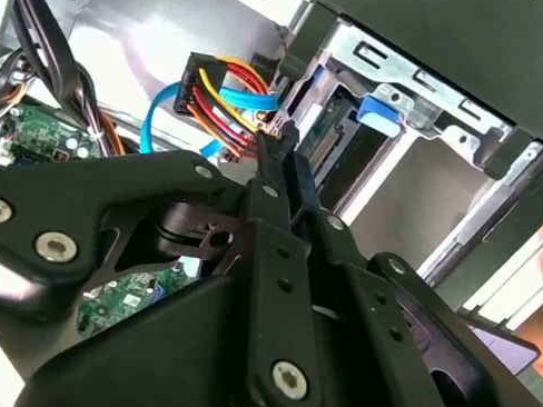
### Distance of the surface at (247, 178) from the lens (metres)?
0.130m.

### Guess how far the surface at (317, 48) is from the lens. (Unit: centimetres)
14.8cm.

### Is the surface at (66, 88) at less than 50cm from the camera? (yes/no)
Yes.

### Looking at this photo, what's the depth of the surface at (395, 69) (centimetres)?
15.5cm.

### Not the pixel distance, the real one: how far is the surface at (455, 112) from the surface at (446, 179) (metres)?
0.080m.

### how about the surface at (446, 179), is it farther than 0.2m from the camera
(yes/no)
Yes.

